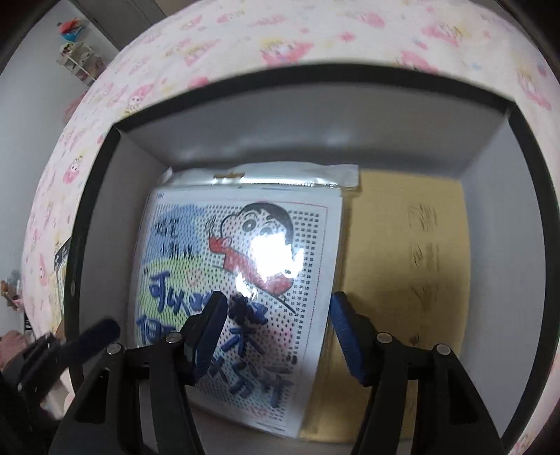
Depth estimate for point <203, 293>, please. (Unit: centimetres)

14.0 centimetres.

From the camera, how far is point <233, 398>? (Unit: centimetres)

12.0 centimetres.

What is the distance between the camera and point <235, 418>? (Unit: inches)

4.6 inches.

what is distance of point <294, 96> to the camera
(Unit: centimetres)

10.9 centimetres.

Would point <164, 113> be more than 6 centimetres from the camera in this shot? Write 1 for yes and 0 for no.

1

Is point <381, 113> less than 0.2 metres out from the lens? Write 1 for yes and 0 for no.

1

